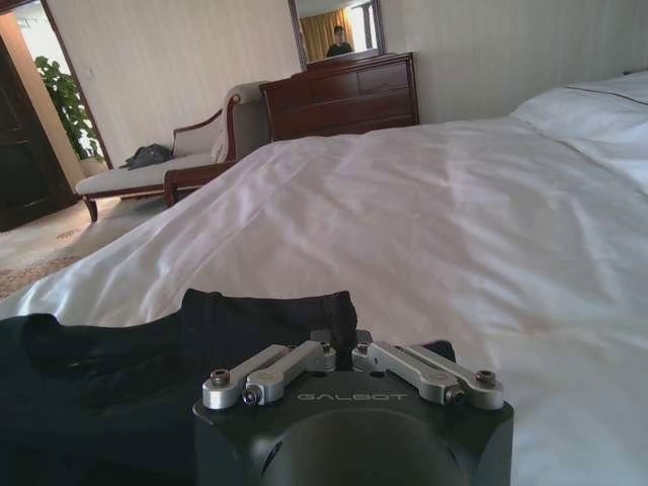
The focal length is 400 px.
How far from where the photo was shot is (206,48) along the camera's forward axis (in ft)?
11.43

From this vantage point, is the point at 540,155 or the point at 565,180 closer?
the point at 565,180

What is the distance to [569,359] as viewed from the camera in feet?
1.07

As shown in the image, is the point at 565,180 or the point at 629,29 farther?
the point at 629,29

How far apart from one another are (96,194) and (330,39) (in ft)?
8.03

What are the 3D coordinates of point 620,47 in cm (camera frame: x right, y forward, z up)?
(210.3, 274.4, 140.0)

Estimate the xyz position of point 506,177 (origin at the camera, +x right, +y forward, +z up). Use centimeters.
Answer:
(33.7, 70.9, 12.5)

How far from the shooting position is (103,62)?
12.420 ft

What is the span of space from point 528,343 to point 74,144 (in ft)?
19.20

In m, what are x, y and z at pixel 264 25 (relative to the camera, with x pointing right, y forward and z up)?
(-0.455, 3.277, 1.847)

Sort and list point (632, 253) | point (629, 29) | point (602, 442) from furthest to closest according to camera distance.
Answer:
point (629, 29) > point (632, 253) > point (602, 442)

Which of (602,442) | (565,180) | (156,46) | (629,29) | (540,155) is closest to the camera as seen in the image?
(602,442)

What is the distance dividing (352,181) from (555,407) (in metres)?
0.68

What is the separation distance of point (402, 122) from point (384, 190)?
7.456 feet

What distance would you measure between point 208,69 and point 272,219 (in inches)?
130.98

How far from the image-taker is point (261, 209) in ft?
2.70

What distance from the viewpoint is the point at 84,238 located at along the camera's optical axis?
10.653ft

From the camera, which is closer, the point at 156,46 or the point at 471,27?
the point at 471,27

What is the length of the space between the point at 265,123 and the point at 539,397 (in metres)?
3.39

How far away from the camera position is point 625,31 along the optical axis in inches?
106.42

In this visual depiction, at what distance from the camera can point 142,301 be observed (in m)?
0.57

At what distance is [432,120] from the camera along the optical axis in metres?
3.26

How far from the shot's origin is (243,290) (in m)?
0.54
